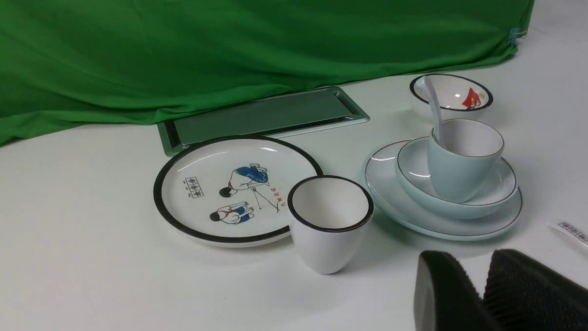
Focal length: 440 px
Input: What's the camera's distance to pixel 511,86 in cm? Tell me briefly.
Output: Around 75.3cm.
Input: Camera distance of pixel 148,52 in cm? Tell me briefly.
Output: About 59.9cm.
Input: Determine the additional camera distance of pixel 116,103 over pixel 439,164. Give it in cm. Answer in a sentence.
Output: Pixel 116,103 is farther by 15.6cm.
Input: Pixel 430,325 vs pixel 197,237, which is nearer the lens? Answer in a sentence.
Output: Pixel 430,325 is closest.
